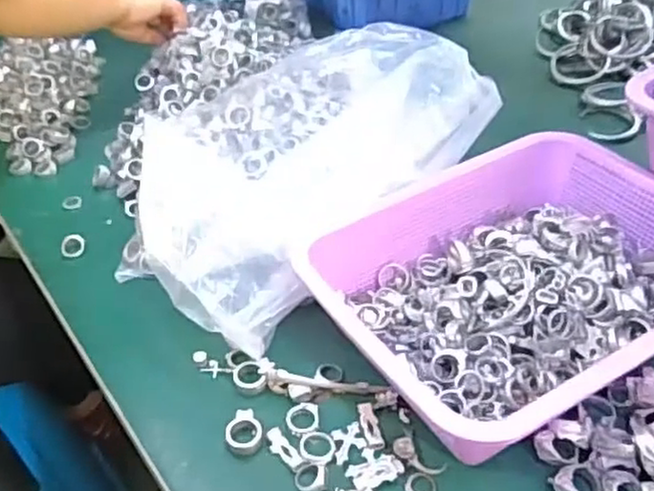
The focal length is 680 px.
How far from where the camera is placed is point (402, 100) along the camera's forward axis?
63.4 centimetres

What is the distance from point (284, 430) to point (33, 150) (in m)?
0.488

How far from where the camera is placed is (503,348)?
50.7 cm

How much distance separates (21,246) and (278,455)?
1.151 feet

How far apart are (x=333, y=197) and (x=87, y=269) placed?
0.243m

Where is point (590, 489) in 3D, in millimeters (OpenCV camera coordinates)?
(163, 152, 444)

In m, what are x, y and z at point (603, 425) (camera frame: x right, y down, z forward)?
(0.181, 0.118, 0.469)

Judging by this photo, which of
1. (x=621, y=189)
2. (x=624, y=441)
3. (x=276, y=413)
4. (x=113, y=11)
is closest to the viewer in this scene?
(x=624, y=441)

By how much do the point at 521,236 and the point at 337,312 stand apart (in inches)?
7.80

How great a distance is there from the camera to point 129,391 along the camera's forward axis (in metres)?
0.516

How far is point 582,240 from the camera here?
0.558m

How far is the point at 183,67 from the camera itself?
763 millimetres

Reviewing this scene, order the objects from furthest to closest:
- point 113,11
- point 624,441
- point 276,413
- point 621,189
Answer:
point 113,11, point 621,189, point 276,413, point 624,441

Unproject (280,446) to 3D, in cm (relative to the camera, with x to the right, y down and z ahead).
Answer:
(-3.3, 13.9, 47.5)

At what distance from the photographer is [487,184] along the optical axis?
0.605m

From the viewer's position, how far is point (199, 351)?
0.536 meters

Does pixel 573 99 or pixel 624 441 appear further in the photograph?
pixel 573 99

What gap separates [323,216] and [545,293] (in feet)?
0.603

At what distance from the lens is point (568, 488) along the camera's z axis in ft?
1.437

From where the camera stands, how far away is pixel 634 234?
0.579 metres

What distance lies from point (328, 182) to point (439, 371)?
0.632 feet

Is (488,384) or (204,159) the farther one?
(204,159)

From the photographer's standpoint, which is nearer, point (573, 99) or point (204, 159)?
point (204, 159)
